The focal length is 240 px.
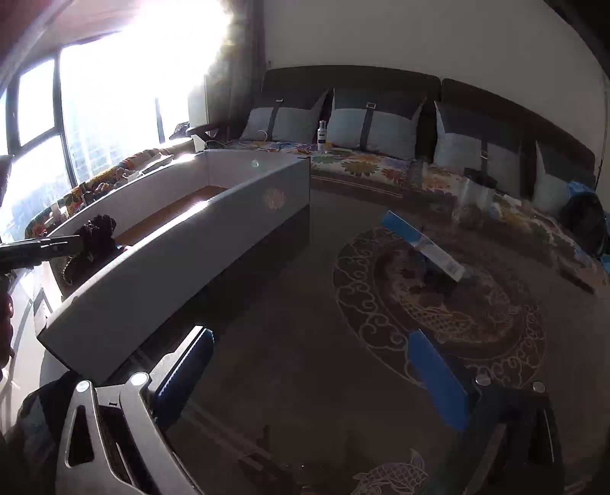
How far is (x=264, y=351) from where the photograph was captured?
8.61 inches

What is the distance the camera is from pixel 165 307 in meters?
0.234

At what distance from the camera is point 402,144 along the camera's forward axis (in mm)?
1089

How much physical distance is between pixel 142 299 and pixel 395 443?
27.9 centimetres

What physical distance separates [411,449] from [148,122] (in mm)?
3779

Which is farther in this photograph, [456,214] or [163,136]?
[163,136]

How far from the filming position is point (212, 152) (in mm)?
510

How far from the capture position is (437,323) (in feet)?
0.794

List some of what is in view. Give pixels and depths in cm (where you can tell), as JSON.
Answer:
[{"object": "clear jar", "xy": [472, 205]}, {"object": "white bottle", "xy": [323, 139], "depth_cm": 108.7}, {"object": "blue-and-white box", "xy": [426, 247], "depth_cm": 28.9}, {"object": "sofa", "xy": [381, 160], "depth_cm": 106.5}]

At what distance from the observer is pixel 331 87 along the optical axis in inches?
48.56

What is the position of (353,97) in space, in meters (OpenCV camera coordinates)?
(0.263, -0.981, 1.134)

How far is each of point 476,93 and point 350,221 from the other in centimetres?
137.8

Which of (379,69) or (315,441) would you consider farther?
(379,69)

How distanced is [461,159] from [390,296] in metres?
1.135

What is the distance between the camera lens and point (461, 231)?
41.2 centimetres

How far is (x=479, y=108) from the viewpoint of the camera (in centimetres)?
87.9

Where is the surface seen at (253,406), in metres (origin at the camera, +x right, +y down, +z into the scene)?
(-0.048, 0.127, 0.173)

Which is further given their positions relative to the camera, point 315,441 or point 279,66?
point 279,66
